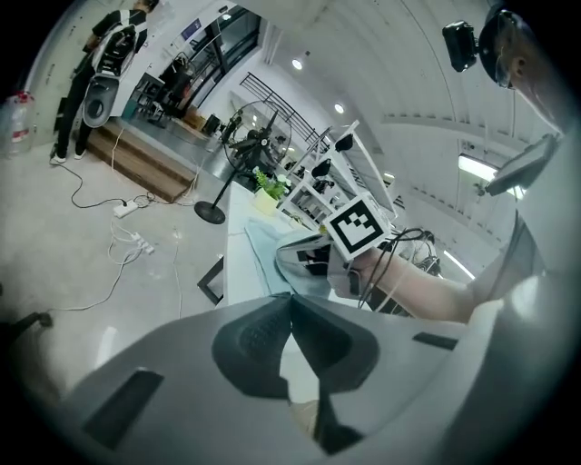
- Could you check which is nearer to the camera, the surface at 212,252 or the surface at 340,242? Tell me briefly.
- Going with the surface at 340,242.
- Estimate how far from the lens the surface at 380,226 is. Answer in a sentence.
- I'd say 15.4 cm.
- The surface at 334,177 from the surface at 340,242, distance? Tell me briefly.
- Approximately 222.1 cm.
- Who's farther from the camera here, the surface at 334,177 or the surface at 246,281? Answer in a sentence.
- The surface at 334,177 is further away.
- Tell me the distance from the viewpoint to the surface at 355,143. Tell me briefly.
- Depth: 145.2 cm.
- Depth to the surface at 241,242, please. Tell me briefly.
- Roughly 31.0 cm from the viewpoint.
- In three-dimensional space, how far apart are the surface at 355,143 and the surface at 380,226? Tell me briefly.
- Roughly 182.8 cm.
